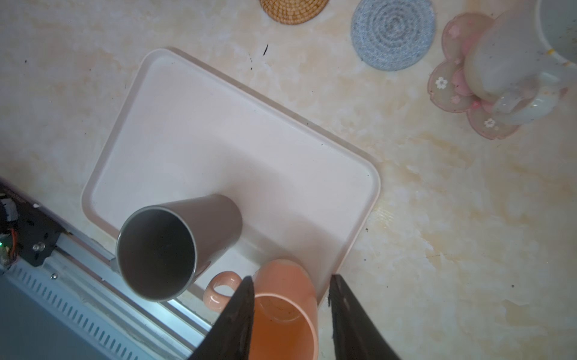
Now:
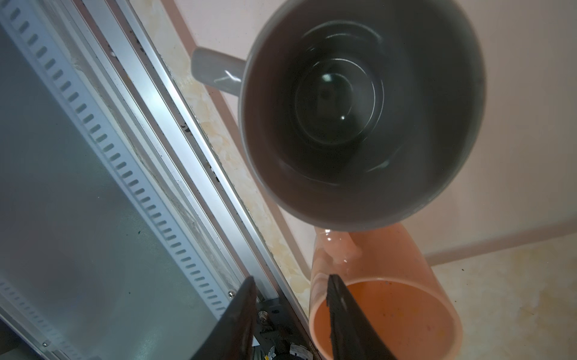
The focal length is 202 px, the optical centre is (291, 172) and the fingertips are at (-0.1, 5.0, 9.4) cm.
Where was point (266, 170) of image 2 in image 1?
[139, 286]
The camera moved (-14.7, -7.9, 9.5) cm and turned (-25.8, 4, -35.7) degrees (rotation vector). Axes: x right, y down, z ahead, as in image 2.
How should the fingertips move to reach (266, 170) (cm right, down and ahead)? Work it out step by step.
In image 1: (139, 286)
Lens distortion: small
Corrected for the turn = (139, 286) rotated by (25.8, -4, 35.7) degrees = (111, 82)
Parallax in x = 111 - 266 = -155 px
Pixels from centre = 111 - 291 = -180 px
Depth = (focal length * move right - pixels from centre * move ahead) / parallax = (202 * (-14.7) - (-180) * 9.5) / (-155) = (-2969.4 - (-1710)) / (-155) = -1259.4 / (-155) = 8.1 cm
Right of the camera = (x - centre x) * depth / focal length = (266 - 291) * 8.1 / 202 = -1.0 cm
Down from the camera = (y - centre y) * depth / focal length = (170 - 172) * 8.1 / 202 = -0.1 cm
From the fingertips = (right, down, depth) - fingertips = (-1.0, -0.1, 8.1) - (-0.1, 5.0, 9.4) = (-0.9, -5.1, -1.3) cm
Would closing now pinch that exact spot? no
